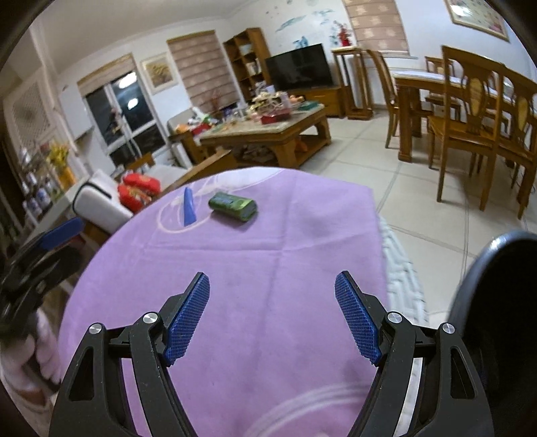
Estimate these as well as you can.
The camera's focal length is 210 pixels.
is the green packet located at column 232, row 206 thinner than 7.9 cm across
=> yes
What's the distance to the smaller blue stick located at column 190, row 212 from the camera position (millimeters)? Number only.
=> 325
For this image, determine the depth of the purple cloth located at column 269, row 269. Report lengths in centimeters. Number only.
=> 20.1
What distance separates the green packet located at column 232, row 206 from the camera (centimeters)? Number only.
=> 27.2
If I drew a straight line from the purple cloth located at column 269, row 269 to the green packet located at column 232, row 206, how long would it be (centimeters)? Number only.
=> 11.0
